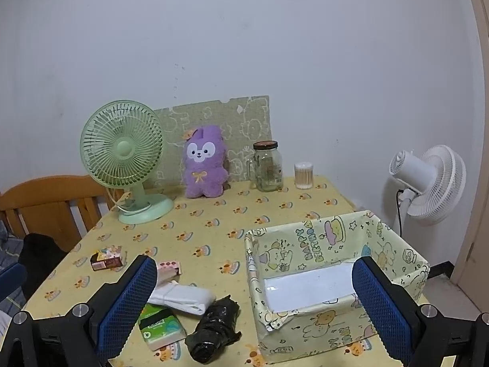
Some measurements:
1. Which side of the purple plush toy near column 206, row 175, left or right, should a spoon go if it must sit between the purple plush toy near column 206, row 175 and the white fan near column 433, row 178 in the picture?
right
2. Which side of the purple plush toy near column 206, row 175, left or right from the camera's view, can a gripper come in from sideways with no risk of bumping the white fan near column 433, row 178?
left
